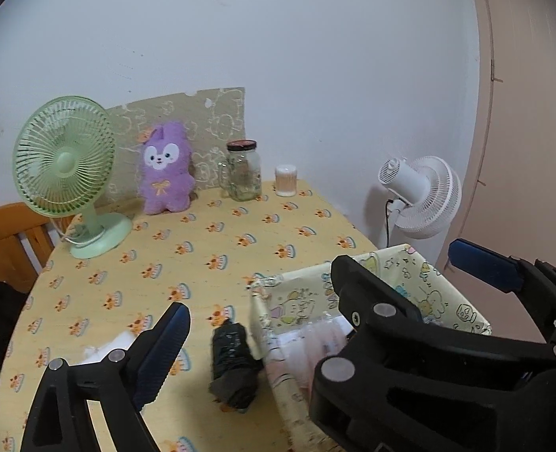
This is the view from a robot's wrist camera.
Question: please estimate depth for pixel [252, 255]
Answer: Approx. 414 millimetres

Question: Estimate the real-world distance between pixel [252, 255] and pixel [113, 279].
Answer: Approx. 256 millimetres

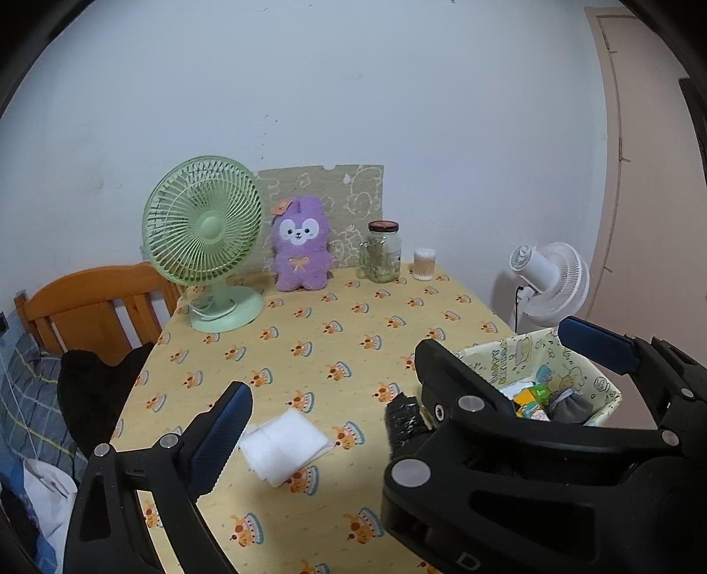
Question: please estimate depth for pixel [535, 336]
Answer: Approx. 303 millimetres

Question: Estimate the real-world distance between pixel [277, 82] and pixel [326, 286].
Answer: Approx. 533 millimetres

